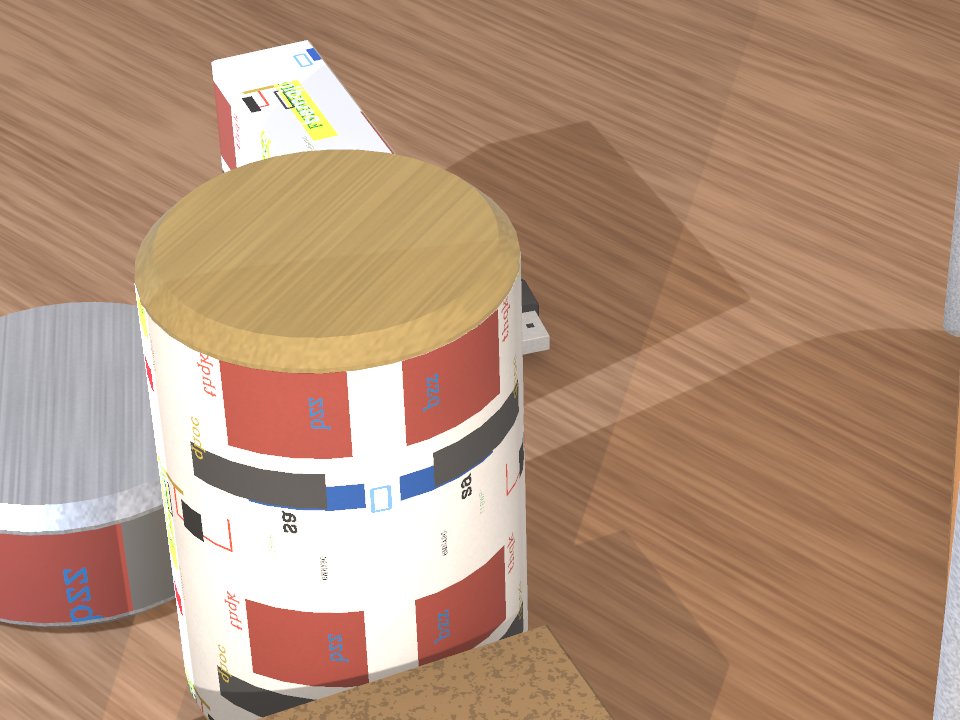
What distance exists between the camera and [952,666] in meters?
0.316

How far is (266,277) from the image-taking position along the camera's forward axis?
0.458m

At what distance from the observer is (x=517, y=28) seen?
30.17 inches

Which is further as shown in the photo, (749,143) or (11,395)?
(749,143)

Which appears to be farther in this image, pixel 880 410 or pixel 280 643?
pixel 880 410

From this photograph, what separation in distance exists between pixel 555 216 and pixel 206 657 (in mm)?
217

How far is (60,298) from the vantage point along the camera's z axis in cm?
65.1

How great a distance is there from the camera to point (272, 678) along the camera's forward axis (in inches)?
19.25

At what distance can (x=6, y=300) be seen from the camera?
651mm

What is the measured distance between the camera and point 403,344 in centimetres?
44.4

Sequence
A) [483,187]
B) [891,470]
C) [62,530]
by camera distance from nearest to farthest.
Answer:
[62,530] < [891,470] < [483,187]

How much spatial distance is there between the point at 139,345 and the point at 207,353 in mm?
128

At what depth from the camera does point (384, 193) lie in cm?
48.1

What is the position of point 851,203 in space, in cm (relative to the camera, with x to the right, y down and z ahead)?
(10.3, -4.3, 67.9)

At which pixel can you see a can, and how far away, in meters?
[335,423], 0.448 meters

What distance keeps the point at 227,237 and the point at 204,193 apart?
0.017 m

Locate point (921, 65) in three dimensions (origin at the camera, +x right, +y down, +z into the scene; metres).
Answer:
(0.133, -0.089, 0.740)

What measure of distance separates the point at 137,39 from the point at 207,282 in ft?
1.071
